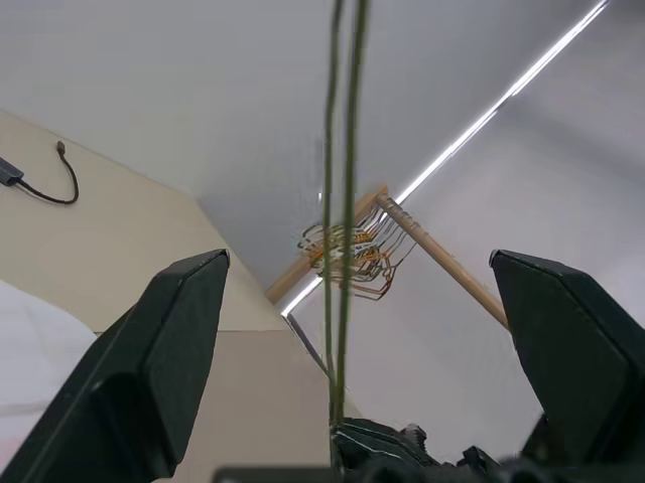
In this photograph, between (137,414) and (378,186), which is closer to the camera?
(137,414)

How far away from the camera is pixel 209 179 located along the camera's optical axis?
33.07 inches

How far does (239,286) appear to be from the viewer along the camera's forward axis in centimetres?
75.6

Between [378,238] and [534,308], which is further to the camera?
[378,238]

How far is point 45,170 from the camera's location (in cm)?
49.9

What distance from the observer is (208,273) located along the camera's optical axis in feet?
0.297

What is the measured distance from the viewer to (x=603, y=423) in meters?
0.065

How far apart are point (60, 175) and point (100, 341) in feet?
1.833

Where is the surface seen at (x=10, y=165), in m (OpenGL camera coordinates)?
(-0.336, 0.082, -0.417)

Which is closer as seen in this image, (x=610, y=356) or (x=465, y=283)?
(x=610, y=356)

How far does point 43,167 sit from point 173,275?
54.2cm

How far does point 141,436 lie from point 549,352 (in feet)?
0.257

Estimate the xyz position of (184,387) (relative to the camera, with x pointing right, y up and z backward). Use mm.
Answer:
(-26, -28, -74)

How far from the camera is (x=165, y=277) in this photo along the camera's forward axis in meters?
0.079

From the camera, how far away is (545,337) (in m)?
0.082

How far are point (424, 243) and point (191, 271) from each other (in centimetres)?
74.7

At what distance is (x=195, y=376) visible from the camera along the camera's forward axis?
79 mm

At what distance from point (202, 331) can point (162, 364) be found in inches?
0.80

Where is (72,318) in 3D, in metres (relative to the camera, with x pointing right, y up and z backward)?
(-0.207, -0.063, -0.320)

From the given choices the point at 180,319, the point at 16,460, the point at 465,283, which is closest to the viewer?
the point at 16,460

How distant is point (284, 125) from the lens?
86.3cm

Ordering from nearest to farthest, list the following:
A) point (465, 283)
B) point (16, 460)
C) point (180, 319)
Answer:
point (16, 460) < point (180, 319) < point (465, 283)

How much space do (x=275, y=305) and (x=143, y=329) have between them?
2.564ft
